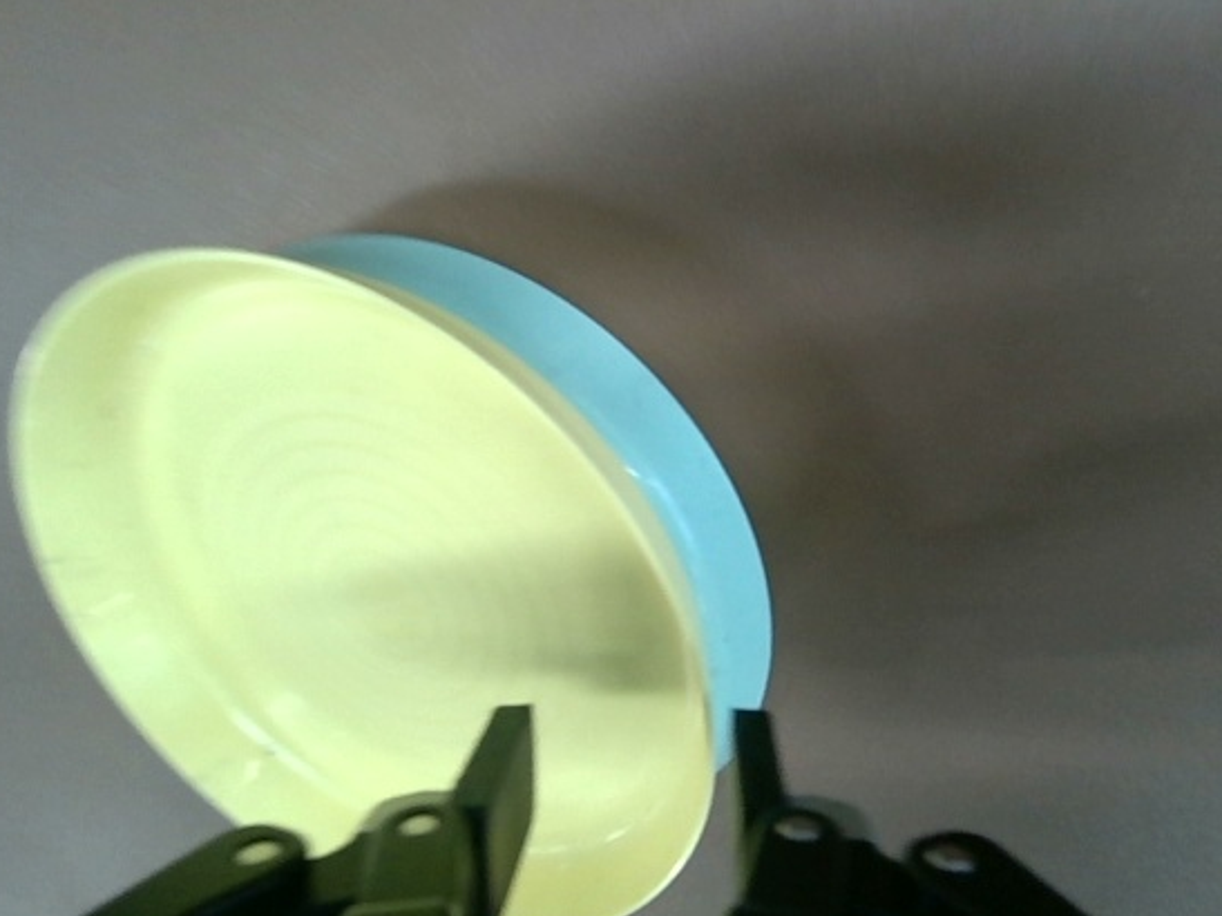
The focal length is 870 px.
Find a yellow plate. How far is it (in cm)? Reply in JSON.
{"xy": [325, 530], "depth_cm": 19.8}
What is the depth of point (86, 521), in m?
0.202
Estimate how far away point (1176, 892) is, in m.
0.199
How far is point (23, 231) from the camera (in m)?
0.239
